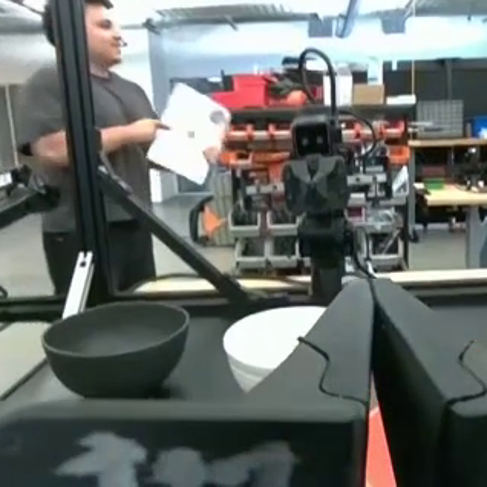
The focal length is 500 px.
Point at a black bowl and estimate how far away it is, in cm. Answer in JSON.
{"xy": [111, 334], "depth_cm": 56.8}
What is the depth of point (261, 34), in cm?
481.9
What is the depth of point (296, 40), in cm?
482.8
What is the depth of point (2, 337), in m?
2.515
